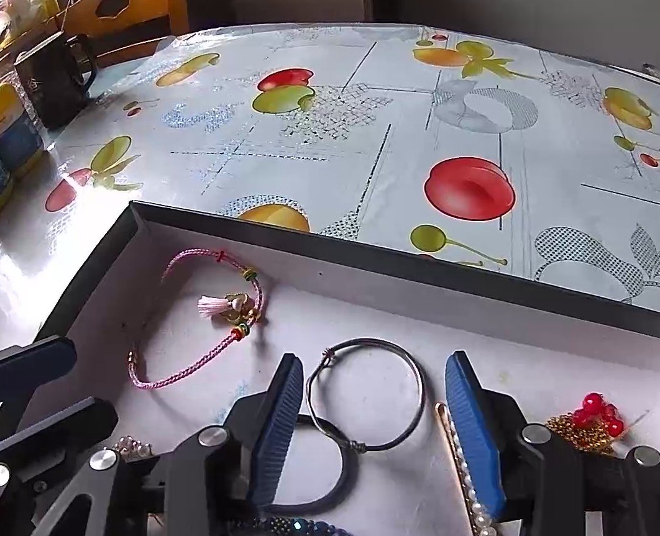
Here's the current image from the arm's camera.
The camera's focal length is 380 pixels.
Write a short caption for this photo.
Gripper over a box of jewellery

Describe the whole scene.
A black gripper with blue pads is positioned over a shallow box with dark edges and a pale inside, which holds bracelets and other small accessories. The box sits on a table covered with a shiny white cloth printed with colourful fruit. A dark mug and part of a wooden chair are visible at the upper left.

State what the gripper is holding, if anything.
Nothing; its jaws are open

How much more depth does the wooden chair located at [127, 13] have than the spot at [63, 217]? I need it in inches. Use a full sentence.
From the viewpoint, the wooden chair located at [127, 13] is farther than the spot at [63, 217] by approximately 10.6 inches.

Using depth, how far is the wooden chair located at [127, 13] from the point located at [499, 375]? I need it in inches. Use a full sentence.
The distance separating the wooden chair located at [127, 13] and the point located at [499, 375] is roughly 31.5 inches.

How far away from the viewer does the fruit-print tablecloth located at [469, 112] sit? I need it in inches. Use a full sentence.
In camera coordinates, the fruit-print tablecloth located at [469, 112] has a depth of 10.4 inches.

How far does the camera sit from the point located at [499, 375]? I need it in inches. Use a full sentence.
Measured from the camera, the point located at [499, 375] is 5.6 inches away.

